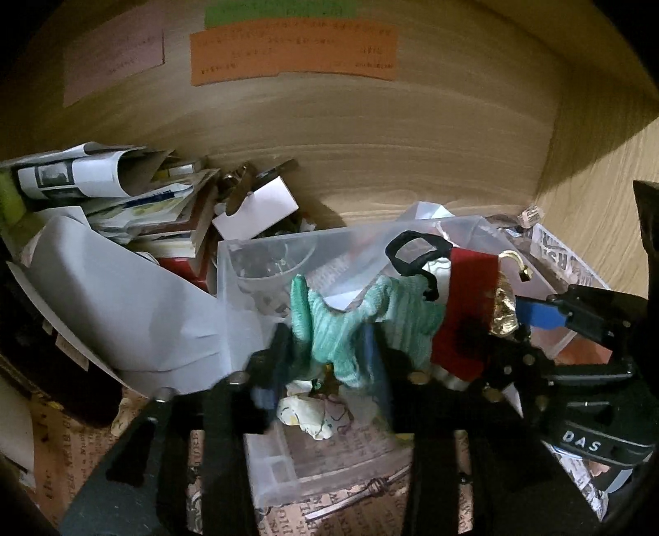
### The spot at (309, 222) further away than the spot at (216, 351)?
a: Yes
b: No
a: Yes

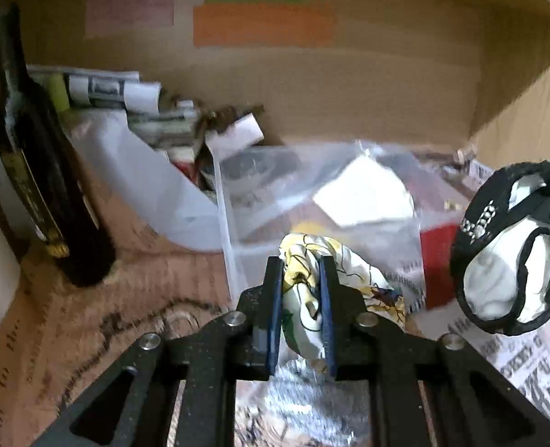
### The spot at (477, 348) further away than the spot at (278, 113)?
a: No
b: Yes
a: No

